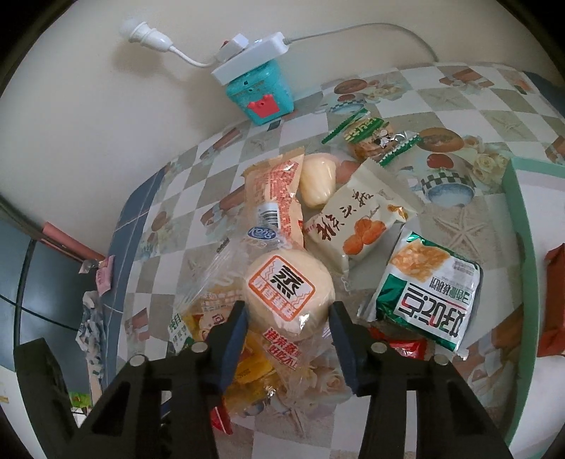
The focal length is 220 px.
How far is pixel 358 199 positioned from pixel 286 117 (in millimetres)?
217

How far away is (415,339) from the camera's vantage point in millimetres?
109

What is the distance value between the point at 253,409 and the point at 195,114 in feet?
1.570

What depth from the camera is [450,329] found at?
0.282ft

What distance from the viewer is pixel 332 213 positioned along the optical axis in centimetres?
15.8

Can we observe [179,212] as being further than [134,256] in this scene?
No

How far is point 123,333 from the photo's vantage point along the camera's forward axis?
0.922 ft

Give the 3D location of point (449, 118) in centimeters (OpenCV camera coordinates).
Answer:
(17.9, -14.4, 15.5)

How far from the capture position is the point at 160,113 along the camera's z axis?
334 mm

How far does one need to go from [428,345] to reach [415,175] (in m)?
0.136

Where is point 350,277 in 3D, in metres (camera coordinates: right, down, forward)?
(0.046, 0.021, 0.152)

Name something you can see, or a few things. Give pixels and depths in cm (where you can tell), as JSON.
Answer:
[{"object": "clear-wrapped round steamed cake", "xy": [288, 290]}, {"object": "green-white rice-cracker bag", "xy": [429, 290], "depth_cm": 10.0}]

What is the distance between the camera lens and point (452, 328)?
86 millimetres

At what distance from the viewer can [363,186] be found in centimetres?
15.9

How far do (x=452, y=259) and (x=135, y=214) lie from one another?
1.952 feet

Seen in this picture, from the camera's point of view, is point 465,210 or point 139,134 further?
point 139,134

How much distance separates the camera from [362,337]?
0.267ft

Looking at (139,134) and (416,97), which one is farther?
(139,134)
